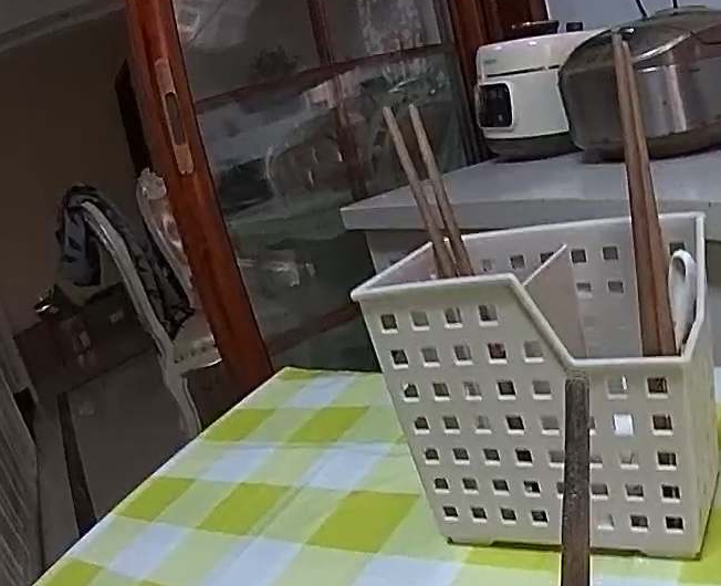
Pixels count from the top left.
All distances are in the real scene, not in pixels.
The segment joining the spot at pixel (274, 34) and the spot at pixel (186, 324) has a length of 143 centimeters.
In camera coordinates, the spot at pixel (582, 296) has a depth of 34 centimeters.
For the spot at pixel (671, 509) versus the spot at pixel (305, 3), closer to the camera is the spot at pixel (671, 509).
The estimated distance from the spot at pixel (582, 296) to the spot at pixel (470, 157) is 130 centimeters.
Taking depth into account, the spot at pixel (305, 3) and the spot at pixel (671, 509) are 132 centimeters apart.
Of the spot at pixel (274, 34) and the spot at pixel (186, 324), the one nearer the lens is the spot at pixel (274, 34).
